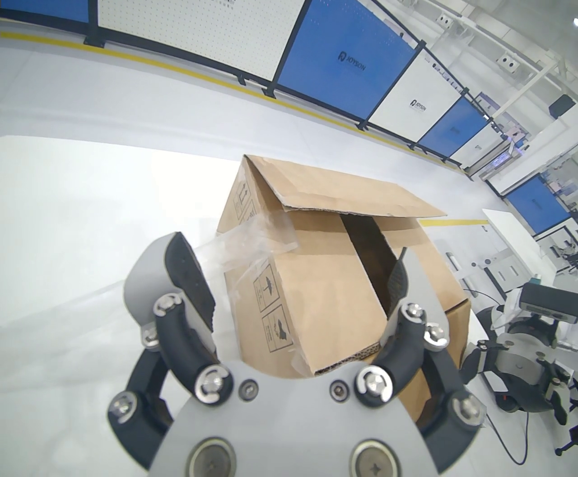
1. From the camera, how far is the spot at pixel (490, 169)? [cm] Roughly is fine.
455 cm
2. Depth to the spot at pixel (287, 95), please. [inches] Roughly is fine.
95 in
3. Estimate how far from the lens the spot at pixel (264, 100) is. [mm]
2093 mm
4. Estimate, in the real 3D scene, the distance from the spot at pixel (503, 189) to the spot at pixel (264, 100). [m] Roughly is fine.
5.52 m
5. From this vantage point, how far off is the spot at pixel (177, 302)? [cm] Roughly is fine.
8 cm
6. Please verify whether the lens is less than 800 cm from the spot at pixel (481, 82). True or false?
true
